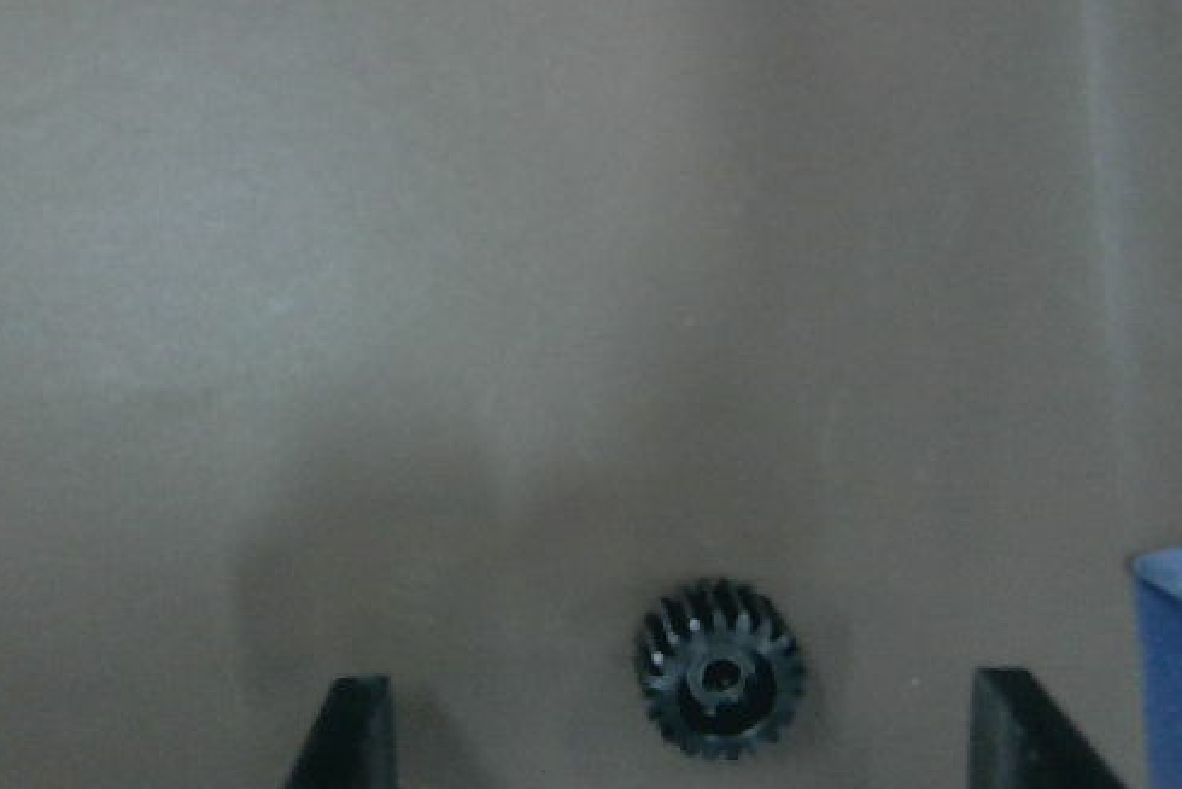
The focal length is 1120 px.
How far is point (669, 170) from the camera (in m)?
0.142
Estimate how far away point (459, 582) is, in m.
0.151
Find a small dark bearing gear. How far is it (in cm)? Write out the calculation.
Position in the image: (720, 662)
Opposite edges: (680, 593), (756, 746)
Size in pixels = √((756 - 680)² + (746 - 593)²) = 171 px
Physical size ≈ 2.5 cm
Depth = focal length · physical size / size in pixels = 1120 · 2.5 / 171 = 16.4 cm
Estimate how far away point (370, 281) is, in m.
0.141
